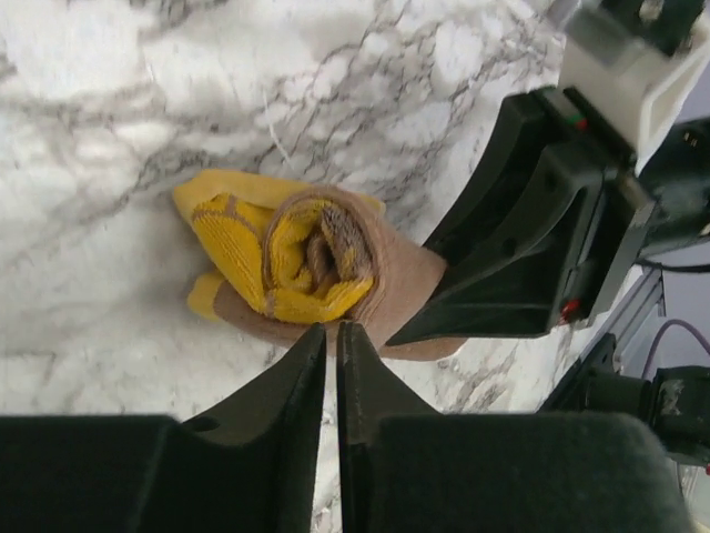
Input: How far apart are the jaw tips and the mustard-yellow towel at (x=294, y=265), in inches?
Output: 1.6 in.
